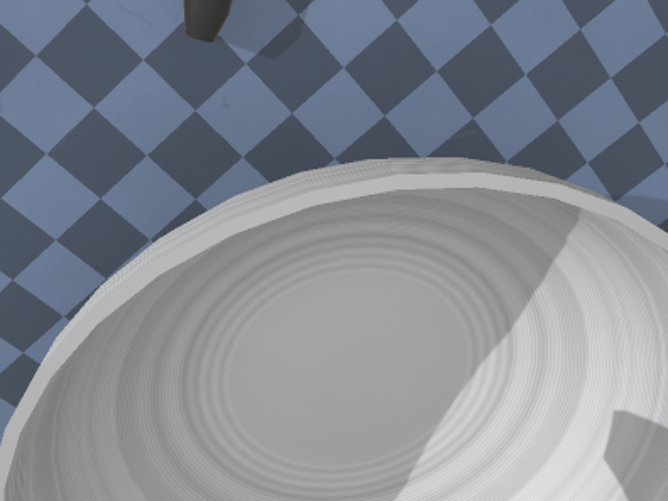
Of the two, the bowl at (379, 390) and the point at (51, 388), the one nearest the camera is the point at (51, 388).
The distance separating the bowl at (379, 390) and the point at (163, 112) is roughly 11.0 cm.
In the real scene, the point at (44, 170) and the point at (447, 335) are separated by 12.5 cm, point to point.
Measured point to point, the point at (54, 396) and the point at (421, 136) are 11.3 cm apart.
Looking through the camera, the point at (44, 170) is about 18.5 cm away.
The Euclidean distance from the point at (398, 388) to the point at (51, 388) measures 11.1 cm.
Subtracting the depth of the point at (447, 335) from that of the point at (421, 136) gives -3.0 cm.
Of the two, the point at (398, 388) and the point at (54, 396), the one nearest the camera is the point at (54, 396).
